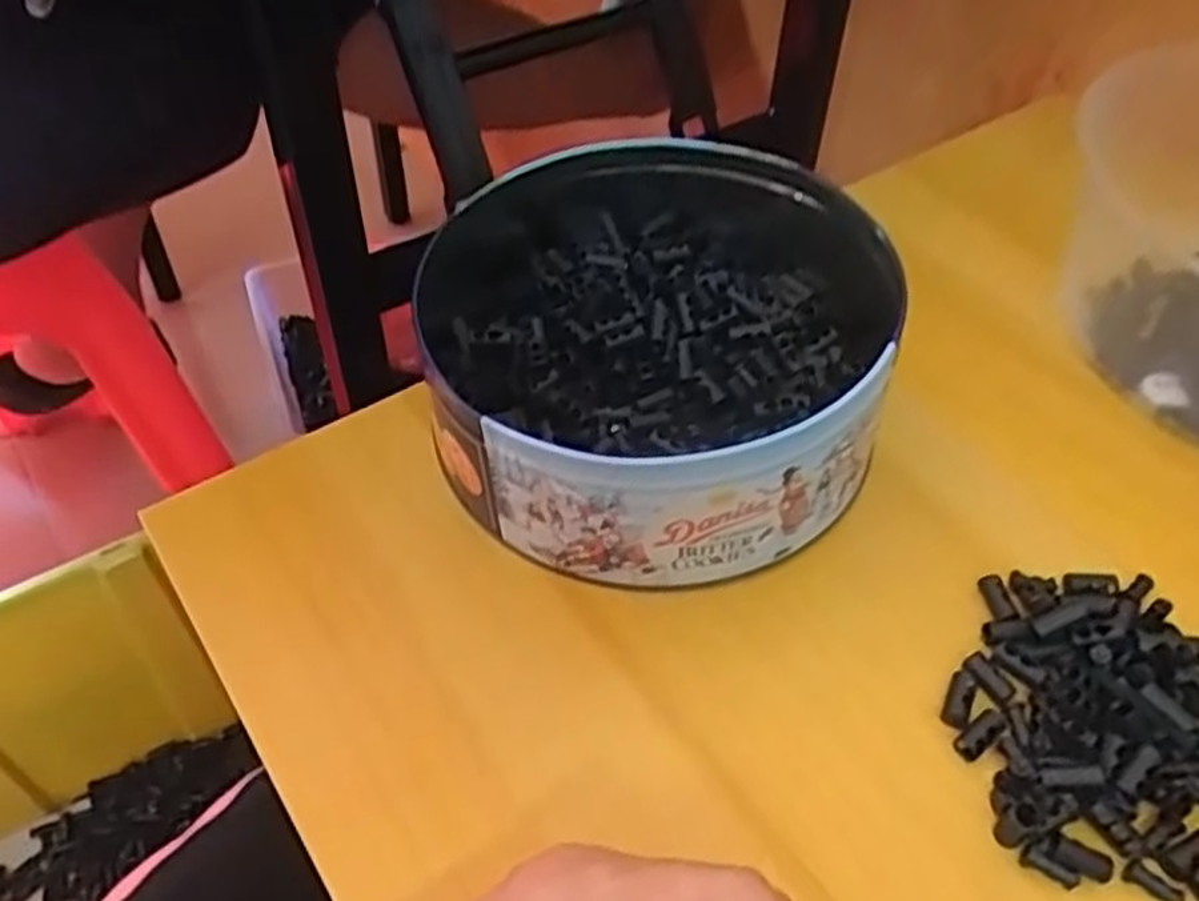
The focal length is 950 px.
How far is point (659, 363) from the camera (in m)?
0.368
